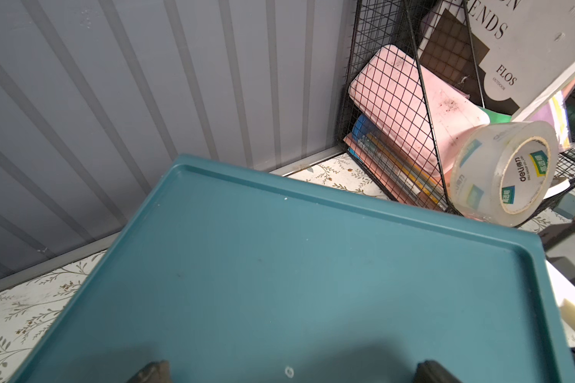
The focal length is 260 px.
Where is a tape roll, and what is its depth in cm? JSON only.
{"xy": [504, 166], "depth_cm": 26.7}
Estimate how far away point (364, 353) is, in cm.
10.1
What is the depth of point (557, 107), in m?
0.306
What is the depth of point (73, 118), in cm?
29.3
